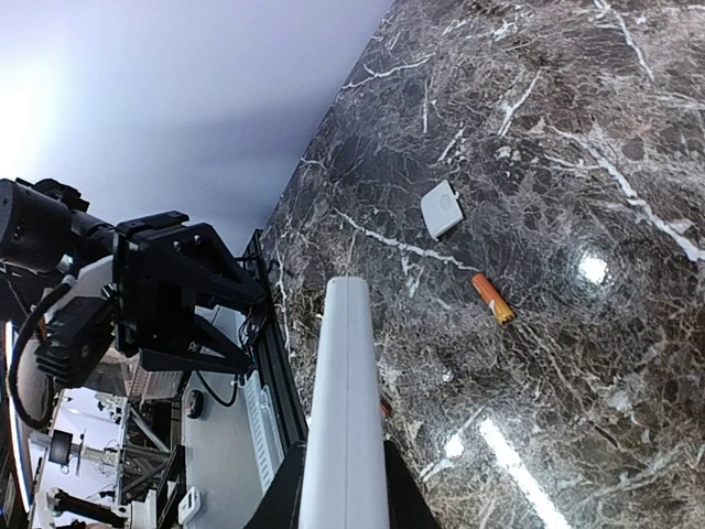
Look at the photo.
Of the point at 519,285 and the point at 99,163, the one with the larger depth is the point at 99,163.
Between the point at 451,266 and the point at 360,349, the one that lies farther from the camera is the point at 451,266.
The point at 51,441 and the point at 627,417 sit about 3.774 meters from each other.
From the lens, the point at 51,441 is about 2.366 meters away.
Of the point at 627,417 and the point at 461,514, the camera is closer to the point at 627,417.
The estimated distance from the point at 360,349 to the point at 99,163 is 0.767 meters.
